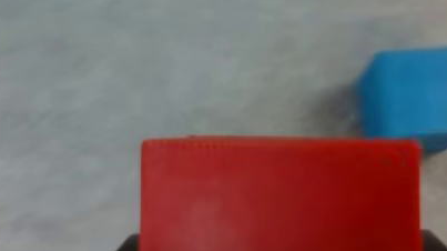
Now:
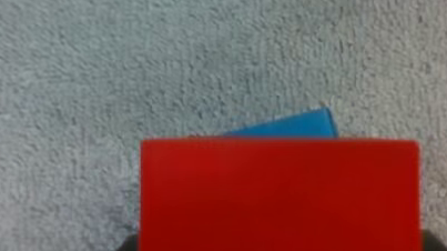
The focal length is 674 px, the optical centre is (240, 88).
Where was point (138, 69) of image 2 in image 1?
[335, 21]
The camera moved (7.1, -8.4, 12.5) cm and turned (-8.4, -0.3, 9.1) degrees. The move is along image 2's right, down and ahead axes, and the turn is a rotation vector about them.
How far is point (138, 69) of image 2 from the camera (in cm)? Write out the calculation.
Same point in image 1: (335, 21)
Lens distortion: small
With the camera's turn undone = (335, 21) rotated by (8.4, 0.3, -9.1) degrees = (321, -96)
Parallax in x = 321 - 138 = 183 px
Pixels from centre = 321 - 240 = 81 px
Depth = (focal length * move right - pixels from centre * move ahead) / parallax = (674 * 7.1 - 81 * 12.5) / 183 = (4785.4 - 1012.5) / 183 = 3772.9 / 183 = 20.6 cm
